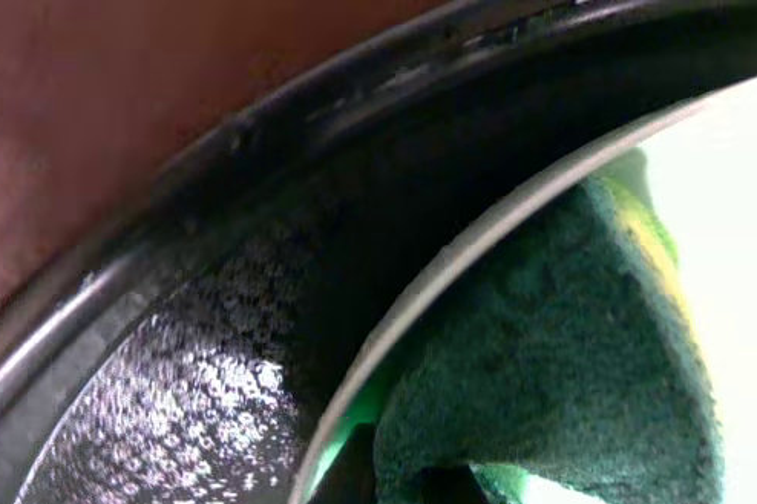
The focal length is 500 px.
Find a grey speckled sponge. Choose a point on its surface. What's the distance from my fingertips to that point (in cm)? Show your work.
Where the fingertips would meet: pixel (394, 452), depth: about 9.5 cm
Grey speckled sponge: pixel (553, 385), depth: about 9.1 cm
Forward = object depth - fingertip depth = 9.1 - 9.5 = -0.4 cm
Right of the fingertips: about 2.9 cm
Down from the fingertips: about -1.4 cm
Straight-line distance = sqrt(forward^2 + right^2 + down^2) = sqrt((-0.4)^2 + 2.9^2 + (-1.4)^2) = 3.2 cm
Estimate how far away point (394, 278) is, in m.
0.088
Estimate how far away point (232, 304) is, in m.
0.085
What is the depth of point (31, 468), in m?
0.092
